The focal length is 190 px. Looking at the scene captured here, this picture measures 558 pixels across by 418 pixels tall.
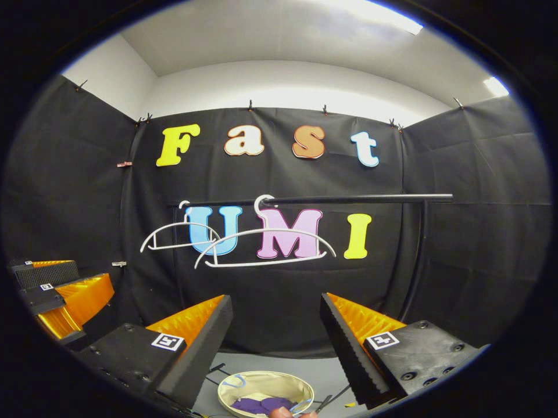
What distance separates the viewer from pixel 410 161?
1056mm

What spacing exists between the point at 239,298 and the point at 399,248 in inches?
42.97

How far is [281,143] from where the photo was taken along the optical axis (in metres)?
1.027

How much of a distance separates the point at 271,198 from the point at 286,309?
0.876 m

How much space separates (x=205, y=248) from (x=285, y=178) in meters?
0.619

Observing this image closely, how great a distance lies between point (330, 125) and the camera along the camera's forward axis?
1.066 m

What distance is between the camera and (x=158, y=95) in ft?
3.821

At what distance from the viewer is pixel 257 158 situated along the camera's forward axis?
100.7 centimetres

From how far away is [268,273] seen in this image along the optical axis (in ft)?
3.183

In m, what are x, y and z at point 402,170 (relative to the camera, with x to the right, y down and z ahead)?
(0.881, -0.313, 1.104)

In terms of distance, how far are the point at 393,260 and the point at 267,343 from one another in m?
1.059

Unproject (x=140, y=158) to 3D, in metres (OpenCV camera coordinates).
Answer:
(-0.883, -0.375, 0.925)

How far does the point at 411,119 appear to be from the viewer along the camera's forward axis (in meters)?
1.348

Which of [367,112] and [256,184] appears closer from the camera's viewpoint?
[256,184]

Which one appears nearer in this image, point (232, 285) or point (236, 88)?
point (232, 285)

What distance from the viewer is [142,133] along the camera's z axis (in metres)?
0.933
